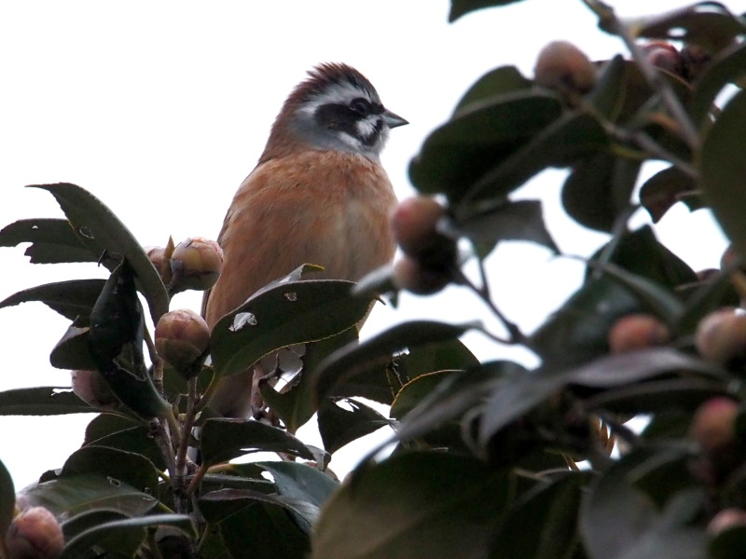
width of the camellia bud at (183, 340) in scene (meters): 0.016
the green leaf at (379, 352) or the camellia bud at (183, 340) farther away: camellia bud
